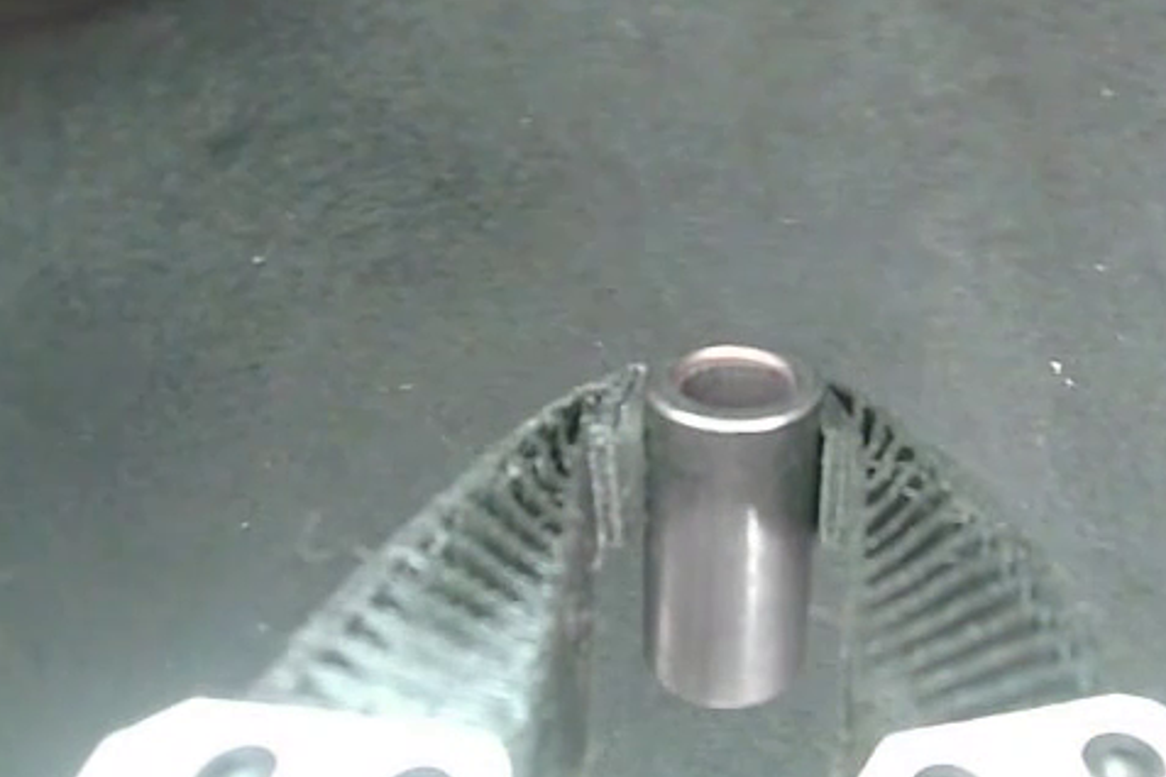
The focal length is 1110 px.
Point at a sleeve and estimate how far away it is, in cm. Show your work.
Pixel: (732, 531)
Opposite edges: (723, 708), (739, 349)
Size in the image = sqrt((739 - 723)^2 + (708 - 349)^2) = 359 px
True size: about 4.1 cm
Depth = focal length * true size / size in the image = 1110 * 4.1 / 359 = 12.7 cm
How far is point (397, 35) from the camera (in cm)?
20.2
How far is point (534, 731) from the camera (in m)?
0.082
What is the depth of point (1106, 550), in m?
0.210
